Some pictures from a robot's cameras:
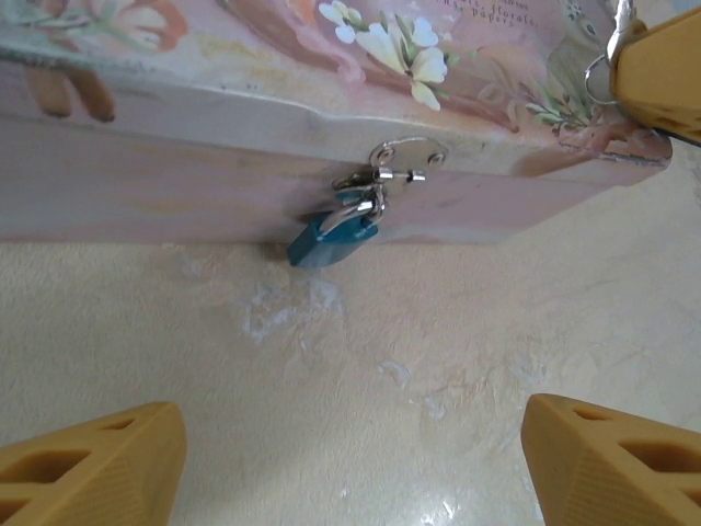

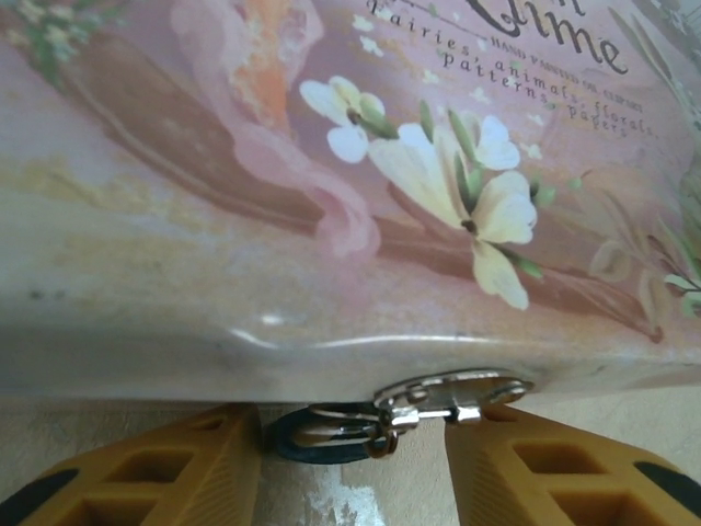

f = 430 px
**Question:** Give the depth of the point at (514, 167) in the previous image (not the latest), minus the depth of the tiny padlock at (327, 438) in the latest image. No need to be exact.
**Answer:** 4 centimeters.

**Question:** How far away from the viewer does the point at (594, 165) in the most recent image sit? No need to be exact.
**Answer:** 8 centimeters.

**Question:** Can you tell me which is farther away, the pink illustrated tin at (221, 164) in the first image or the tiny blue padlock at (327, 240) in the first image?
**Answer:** The tiny blue padlock.

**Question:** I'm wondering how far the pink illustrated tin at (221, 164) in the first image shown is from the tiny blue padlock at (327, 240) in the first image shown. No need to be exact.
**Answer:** 5 centimeters.

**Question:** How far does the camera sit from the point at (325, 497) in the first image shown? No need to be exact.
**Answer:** 15 centimeters.

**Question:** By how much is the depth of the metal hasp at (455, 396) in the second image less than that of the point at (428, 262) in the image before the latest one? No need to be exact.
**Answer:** 14 centimeters.

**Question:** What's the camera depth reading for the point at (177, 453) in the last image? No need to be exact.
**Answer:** 7 centimeters.

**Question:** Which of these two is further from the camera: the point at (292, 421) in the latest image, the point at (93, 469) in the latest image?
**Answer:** The point at (292, 421) in the latest image.

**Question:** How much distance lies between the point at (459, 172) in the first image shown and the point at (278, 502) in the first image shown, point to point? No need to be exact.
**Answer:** 12 centimeters.

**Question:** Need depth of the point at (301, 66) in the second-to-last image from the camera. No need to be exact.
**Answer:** 9 centimeters.

